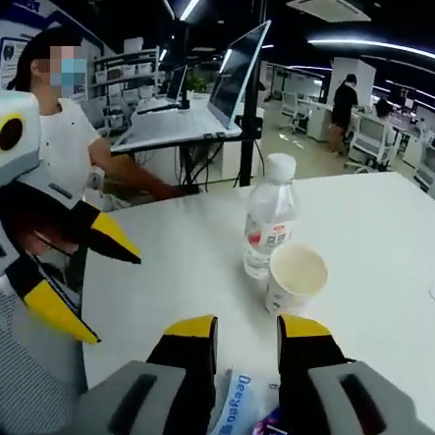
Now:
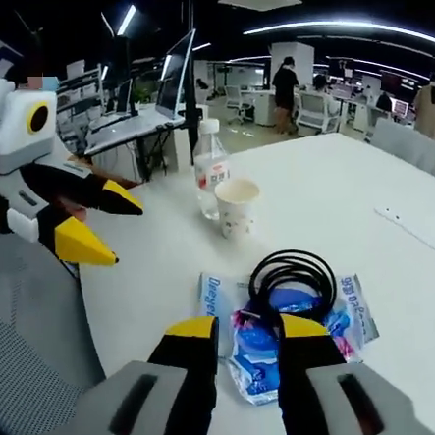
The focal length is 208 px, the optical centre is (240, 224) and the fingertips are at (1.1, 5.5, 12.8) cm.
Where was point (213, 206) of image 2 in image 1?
[260, 264]
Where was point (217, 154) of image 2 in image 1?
[283, 210]
